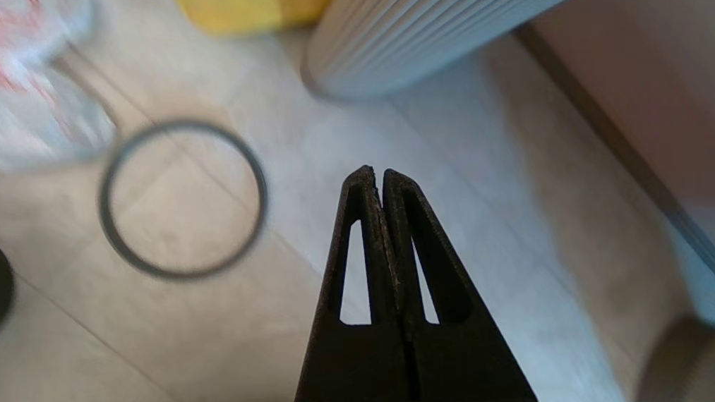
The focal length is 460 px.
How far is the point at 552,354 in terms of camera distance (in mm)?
873

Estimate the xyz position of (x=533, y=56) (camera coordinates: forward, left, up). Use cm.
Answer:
(85.2, -32.7, 27.1)

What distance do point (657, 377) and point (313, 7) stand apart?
2.999 ft

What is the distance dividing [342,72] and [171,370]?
0.538 metres

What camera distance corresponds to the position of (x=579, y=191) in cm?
87.9

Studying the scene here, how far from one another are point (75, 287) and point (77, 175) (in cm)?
17.3

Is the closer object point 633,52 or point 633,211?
point 633,52

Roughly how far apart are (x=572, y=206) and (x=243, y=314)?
640 millimetres

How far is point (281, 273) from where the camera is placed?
0.755 m

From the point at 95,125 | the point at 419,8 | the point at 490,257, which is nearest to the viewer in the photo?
the point at 419,8

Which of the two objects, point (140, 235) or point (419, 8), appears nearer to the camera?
point (419, 8)

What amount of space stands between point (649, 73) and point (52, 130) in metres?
0.868

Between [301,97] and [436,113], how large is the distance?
243mm

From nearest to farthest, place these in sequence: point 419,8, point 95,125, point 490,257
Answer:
point 419,8, point 95,125, point 490,257

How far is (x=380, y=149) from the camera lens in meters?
0.787

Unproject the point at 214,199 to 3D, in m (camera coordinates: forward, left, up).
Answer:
(0.724, 0.233, 0.003)

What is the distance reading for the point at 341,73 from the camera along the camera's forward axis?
58.0 cm

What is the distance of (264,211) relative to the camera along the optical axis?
2.435 feet

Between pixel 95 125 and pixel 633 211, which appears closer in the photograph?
pixel 95 125

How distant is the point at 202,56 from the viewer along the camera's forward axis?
71.2cm

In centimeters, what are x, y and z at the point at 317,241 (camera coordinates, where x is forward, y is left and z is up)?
(76.6, 6.9, -6.9)

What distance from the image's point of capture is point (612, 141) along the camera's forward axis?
878 mm

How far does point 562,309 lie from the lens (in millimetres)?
876
